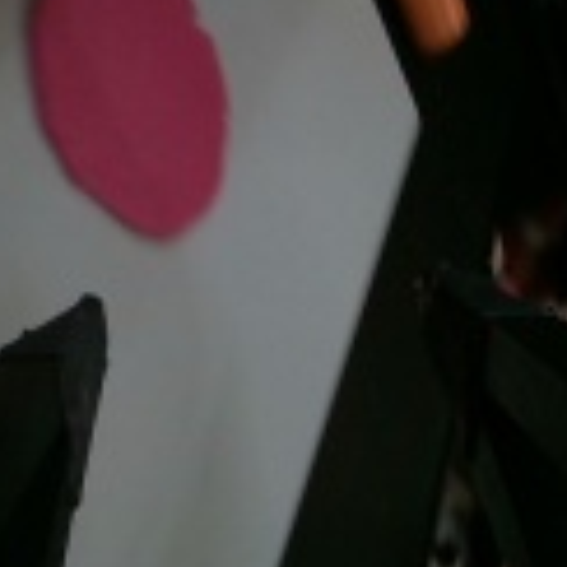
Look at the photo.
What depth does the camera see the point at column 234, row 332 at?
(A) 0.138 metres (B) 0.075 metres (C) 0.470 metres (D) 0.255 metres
(D)
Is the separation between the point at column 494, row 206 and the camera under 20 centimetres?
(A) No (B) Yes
(A)
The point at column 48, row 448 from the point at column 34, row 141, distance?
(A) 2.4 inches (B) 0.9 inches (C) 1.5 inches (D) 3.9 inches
(D)
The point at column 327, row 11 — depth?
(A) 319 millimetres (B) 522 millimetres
(A)
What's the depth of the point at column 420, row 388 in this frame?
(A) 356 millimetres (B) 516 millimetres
(A)
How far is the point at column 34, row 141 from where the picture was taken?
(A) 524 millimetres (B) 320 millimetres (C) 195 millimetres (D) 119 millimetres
(C)
